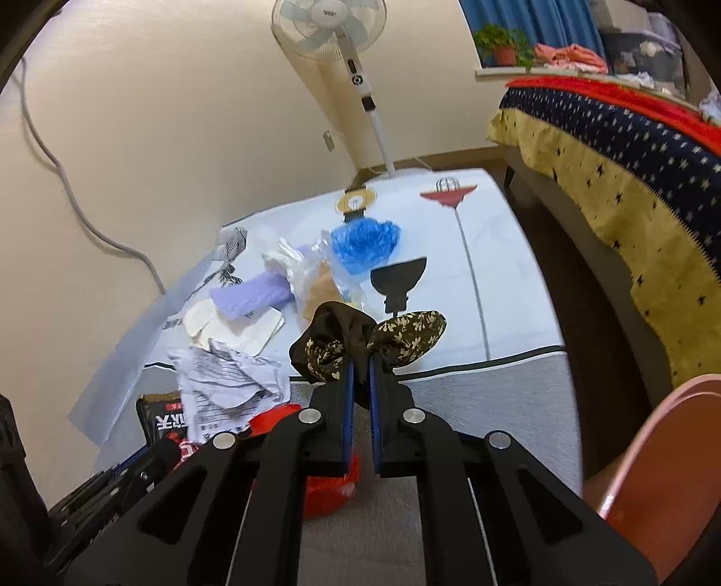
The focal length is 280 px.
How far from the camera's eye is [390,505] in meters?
0.119

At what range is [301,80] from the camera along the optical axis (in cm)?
86.8

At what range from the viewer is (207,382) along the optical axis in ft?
0.559

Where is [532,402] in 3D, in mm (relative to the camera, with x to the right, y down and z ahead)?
(99, 61, 128)

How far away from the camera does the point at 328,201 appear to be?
16.19 inches

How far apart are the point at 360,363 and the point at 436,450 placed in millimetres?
62

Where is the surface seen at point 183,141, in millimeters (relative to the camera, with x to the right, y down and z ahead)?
(-337, -296, 388)

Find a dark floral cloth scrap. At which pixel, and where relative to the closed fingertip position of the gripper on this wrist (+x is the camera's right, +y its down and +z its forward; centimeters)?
(397, 336), offset (1.7, -1.7, 0.8)

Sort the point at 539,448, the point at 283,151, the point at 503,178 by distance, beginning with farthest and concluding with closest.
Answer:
the point at 503,178 > the point at 283,151 > the point at 539,448

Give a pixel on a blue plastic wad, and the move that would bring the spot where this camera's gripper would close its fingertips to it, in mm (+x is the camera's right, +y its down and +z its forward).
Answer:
(365,241), offset (5, -94, 158)

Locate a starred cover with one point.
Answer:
(631,171)

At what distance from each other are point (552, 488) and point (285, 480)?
0.208ft

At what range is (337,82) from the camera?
41.89 inches

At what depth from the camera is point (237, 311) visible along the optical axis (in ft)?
0.846

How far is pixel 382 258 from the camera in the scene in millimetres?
276

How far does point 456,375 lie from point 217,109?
68.6 cm

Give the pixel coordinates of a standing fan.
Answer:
(356, 72)

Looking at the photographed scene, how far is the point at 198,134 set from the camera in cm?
42.3

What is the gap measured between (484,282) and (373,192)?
0.794 ft

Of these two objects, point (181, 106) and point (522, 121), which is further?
point (522, 121)

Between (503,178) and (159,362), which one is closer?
(159,362)
